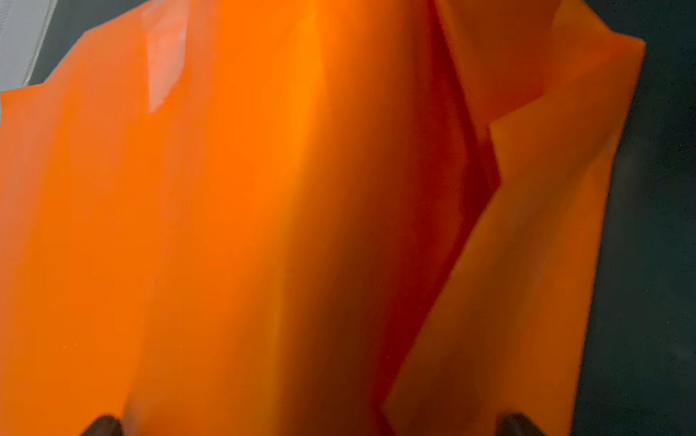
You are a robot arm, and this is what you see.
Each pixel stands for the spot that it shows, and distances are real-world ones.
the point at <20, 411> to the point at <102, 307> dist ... 50 millimetres
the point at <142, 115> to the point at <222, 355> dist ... 71 millimetres
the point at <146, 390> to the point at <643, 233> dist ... 115 millimetres
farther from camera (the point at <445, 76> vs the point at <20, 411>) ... the point at <20, 411>
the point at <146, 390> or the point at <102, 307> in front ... the point at <146, 390>
